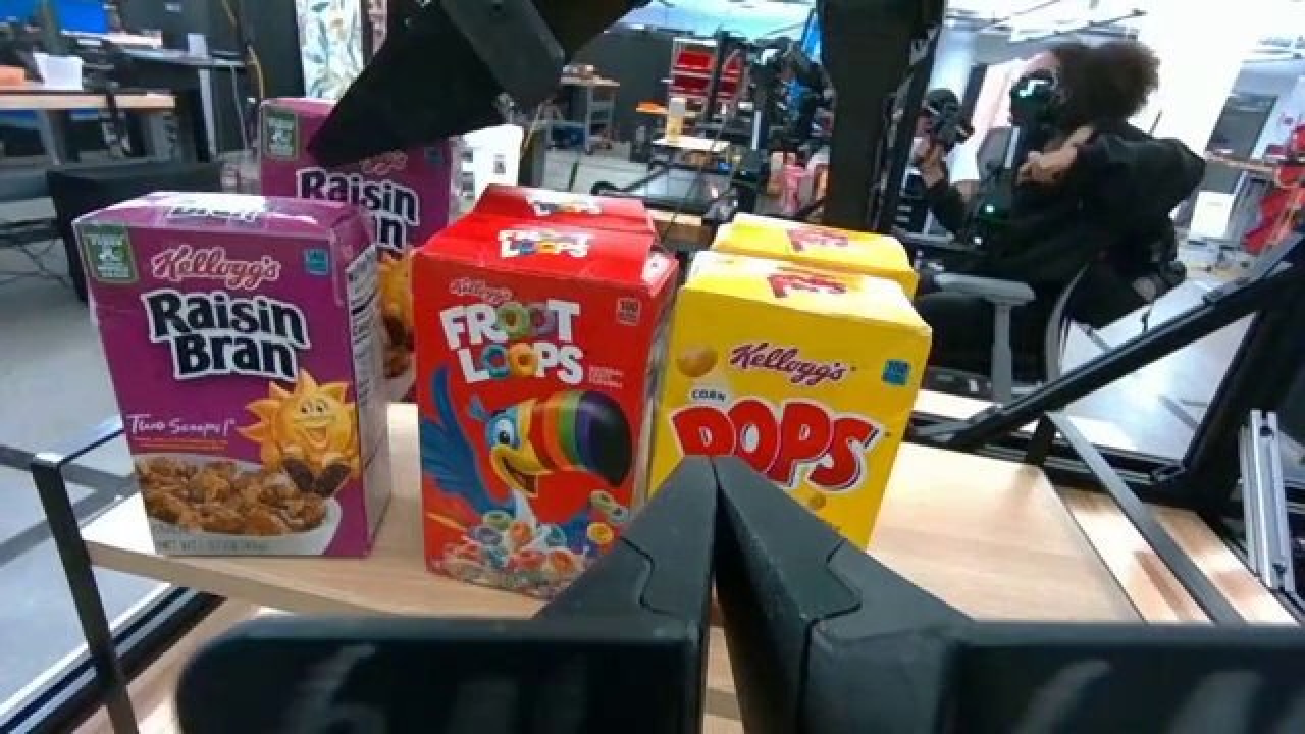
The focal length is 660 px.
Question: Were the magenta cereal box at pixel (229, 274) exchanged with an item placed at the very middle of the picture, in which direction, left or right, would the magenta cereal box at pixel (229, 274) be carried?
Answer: right

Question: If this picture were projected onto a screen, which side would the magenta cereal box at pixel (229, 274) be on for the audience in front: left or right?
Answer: left

